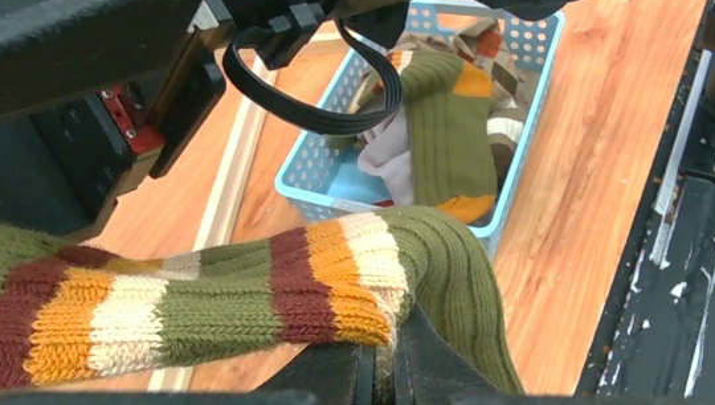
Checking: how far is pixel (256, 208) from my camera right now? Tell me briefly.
Approximately 630 millimetres.
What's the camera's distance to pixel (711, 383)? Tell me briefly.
About 422 millimetres from the camera.
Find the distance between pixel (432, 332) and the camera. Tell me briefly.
Looks like 106 millimetres.
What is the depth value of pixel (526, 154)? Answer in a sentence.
It's about 567 millimetres away.
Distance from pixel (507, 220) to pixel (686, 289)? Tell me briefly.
Roughly 168 millimetres.
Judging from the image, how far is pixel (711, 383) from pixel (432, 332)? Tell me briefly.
Approximately 427 millimetres.
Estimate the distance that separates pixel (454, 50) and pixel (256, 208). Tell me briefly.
Just about 273 millimetres.
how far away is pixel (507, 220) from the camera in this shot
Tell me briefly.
Close to 552 millimetres.
